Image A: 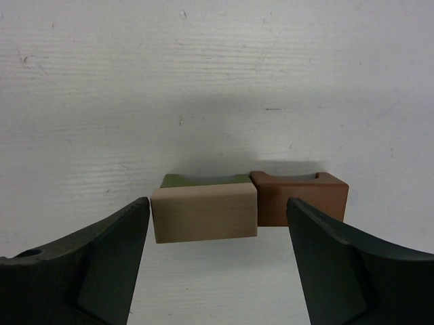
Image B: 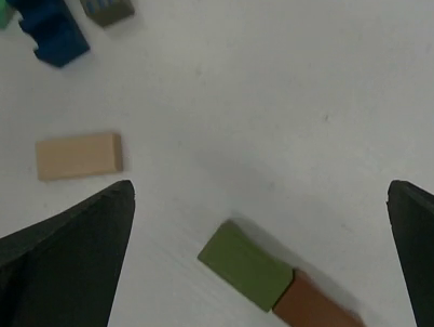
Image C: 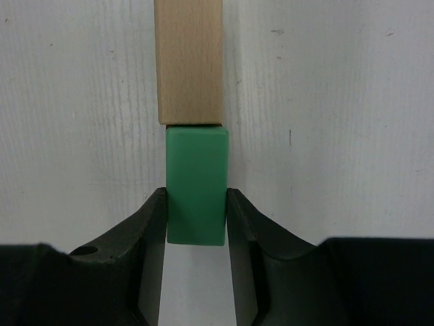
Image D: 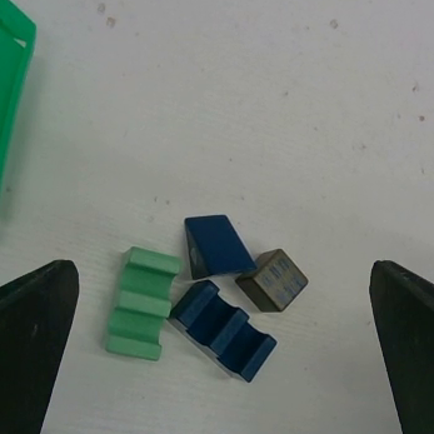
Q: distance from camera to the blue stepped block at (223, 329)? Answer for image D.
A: 29 cm.
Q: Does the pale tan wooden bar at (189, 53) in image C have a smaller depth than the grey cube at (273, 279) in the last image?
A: Yes.
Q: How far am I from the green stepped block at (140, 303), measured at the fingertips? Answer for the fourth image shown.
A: 14 cm.
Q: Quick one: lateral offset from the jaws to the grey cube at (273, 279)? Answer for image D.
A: 3 cm right.
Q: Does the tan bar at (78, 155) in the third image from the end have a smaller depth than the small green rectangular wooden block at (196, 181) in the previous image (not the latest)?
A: No.
